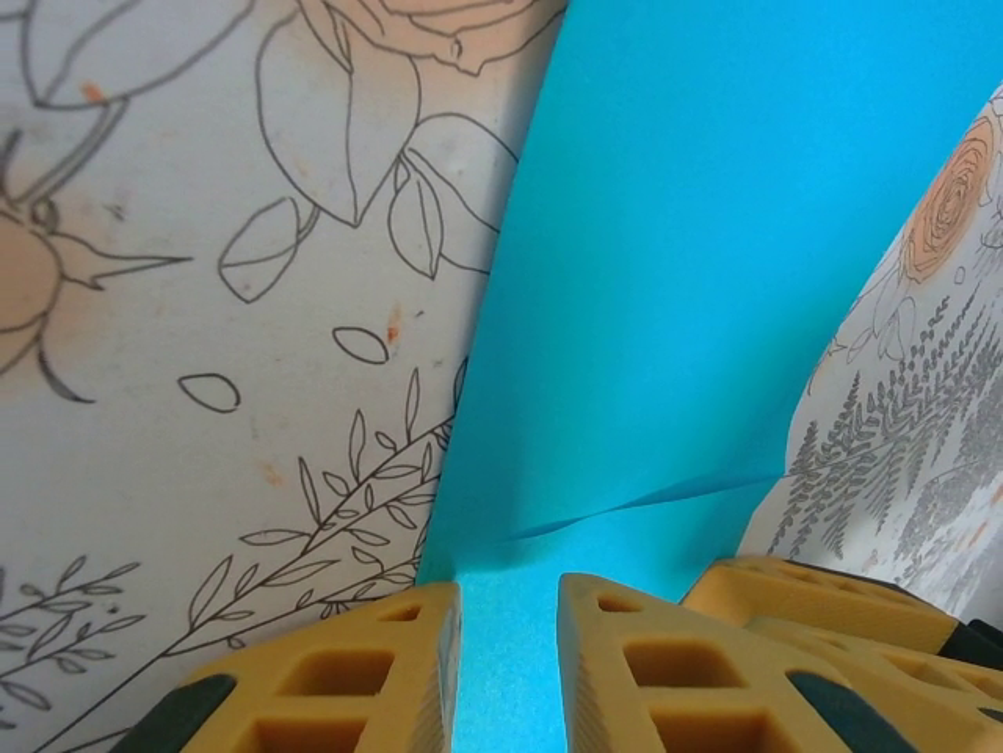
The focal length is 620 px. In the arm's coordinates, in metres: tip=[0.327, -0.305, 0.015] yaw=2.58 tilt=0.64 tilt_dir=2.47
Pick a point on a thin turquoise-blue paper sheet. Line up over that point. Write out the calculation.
Thin turquoise-blue paper sheet: pixel (729, 157)
Spot straight below the gripper: (489, 588)
Gap right in the picture ~ 0.044 m
Gap up in the picture ~ 0.060 m
Picture right, in the arm's axes = (cos(yaw), sin(yaw)) = (cos(2.58), sin(2.58)) = (-0.846, 0.533)
Picture up, in the arm's axes = (-sin(yaw), cos(yaw)) = (-0.533, -0.846)
Move = gap right * picture right + gap up * picture up = 0.044 * (-0.846, 0.533) + 0.060 * (-0.533, -0.846) = (-0.069, -0.027) m
New position = tip + move = (0.327, -0.305) + (-0.069, -0.027) = (0.258, -0.332) m
Length of the move = sqrt((-0.069)**2 + (-0.027)**2) = 0.074 m
Lined up before the move (within 0.02 m)? 0.074 >= 0.02, so no
